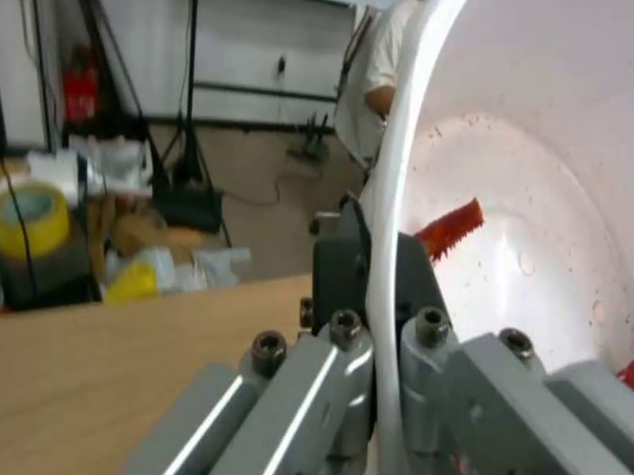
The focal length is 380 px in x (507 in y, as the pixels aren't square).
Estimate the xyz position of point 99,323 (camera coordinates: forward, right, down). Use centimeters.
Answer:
(52.6, -29.6, 8.7)

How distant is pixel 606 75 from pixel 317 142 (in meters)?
3.014

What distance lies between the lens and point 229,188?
244.4cm

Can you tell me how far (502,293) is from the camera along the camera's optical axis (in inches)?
8.14

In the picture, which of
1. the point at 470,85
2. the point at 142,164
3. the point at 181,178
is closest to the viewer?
the point at 470,85

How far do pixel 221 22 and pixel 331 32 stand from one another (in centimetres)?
80.3

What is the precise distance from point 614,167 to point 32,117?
169.6 cm

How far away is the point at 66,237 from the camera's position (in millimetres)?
768

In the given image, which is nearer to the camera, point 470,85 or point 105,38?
point 470,85

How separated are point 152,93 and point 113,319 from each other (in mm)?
2198

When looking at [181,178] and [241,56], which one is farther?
[241,56]

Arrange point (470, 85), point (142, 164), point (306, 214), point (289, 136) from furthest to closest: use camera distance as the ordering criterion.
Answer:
point (289, 136)
point (306, 214)
point (142, 164)
point (470, 85)

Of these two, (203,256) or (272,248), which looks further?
(272,248)

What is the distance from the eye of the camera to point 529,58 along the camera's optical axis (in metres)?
0.190

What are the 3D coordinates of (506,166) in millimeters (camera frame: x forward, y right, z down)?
(209, 106, -30)

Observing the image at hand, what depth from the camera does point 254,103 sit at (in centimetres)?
279.4

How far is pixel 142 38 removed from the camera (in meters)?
2.279

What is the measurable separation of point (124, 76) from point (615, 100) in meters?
2.618

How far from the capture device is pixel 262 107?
2.839m

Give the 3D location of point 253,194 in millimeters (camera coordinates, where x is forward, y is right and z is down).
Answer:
(2460, -403, -210)

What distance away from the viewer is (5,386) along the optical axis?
0.440m

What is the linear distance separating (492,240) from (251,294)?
473mm

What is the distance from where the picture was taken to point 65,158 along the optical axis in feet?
3.391
